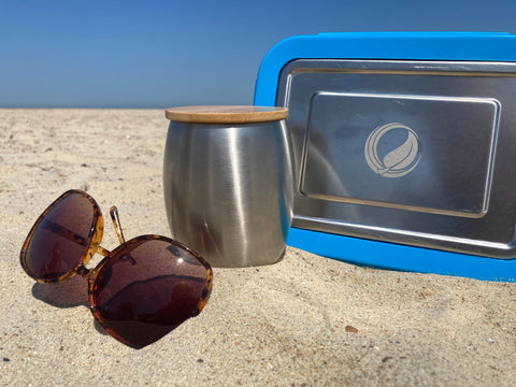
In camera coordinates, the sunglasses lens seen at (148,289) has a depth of forty-one centimetres.
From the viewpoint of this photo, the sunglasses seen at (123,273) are forty centimetres away.
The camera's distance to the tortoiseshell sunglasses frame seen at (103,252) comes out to forty-two centimetres.
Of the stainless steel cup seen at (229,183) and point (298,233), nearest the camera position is the stainless steel cup seen at (229,183).
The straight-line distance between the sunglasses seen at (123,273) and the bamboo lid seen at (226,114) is twelve centimetres.
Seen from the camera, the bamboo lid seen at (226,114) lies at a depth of forty centimetres.
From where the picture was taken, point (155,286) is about forty-one centimetres away.
